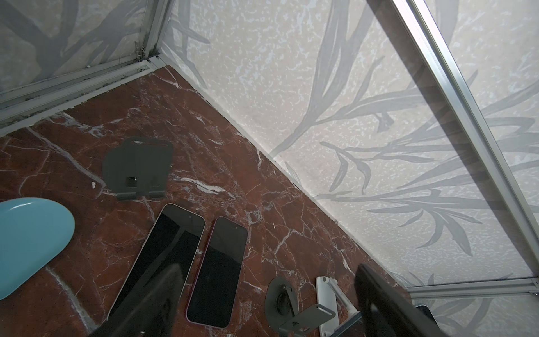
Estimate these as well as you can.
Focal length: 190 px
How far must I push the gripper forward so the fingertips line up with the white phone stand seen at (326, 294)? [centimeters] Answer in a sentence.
The along-axis distance from the fingertips to the white phone stand seen at (326, 294) works out to 20.4 cm.
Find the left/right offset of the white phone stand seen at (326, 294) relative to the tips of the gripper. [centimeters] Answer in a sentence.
In the left-right direction, the white phone stand seen at (326, 294) is displaced from the claw by 13.5 cm to the right.
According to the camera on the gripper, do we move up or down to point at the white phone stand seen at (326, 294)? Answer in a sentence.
In my own camera frame, to point at the white phone stand seen at (326, 294) I have to go down.
